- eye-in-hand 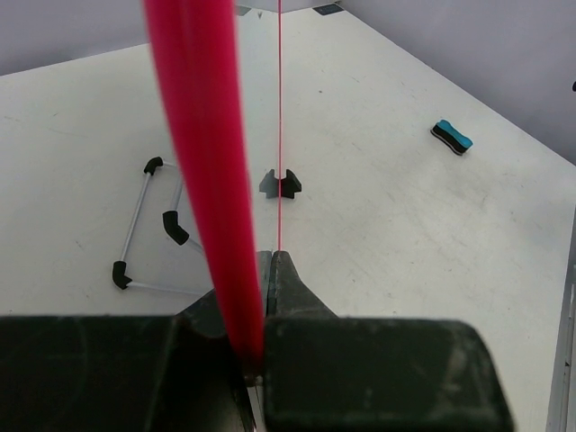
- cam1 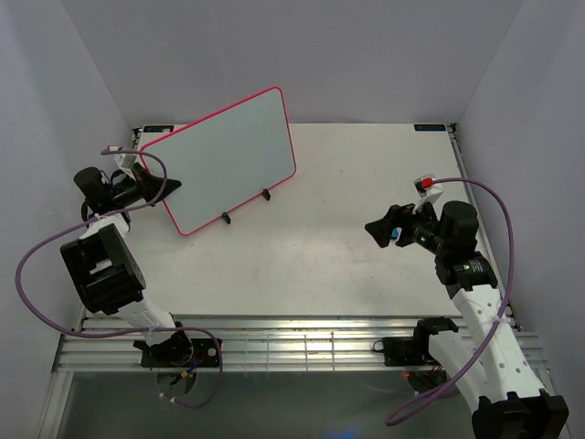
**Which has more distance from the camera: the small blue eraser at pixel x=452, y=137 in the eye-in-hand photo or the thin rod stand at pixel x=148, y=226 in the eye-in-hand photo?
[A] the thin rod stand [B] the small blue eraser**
B

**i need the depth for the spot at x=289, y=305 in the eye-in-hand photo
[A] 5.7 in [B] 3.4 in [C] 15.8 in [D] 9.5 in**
B

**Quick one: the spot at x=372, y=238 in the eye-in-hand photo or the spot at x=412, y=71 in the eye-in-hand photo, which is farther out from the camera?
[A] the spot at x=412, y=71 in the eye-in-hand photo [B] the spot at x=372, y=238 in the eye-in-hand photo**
A

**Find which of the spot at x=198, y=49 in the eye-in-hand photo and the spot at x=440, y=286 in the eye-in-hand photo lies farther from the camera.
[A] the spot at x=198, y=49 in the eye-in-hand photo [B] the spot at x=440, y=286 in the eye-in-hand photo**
B

